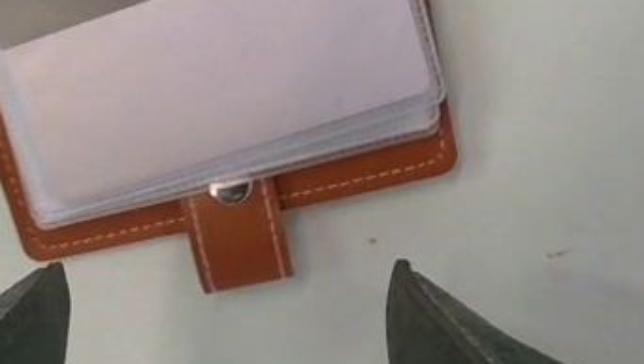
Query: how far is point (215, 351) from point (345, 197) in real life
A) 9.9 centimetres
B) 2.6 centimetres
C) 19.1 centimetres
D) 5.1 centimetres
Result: D) 5.1 centimetres
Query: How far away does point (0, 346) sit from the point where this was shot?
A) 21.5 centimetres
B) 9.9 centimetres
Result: B) 9.9 centimetres
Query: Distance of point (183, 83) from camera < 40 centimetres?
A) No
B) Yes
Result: B) Yes
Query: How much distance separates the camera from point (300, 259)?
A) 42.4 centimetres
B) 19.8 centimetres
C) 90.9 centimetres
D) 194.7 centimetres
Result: B) 19.8 centimetres
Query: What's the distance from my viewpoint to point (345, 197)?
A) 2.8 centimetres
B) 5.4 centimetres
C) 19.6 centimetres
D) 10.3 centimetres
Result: C) 19.6 centimetres
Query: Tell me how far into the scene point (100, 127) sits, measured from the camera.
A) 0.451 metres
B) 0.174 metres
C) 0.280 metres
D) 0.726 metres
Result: B) 0.174 metres
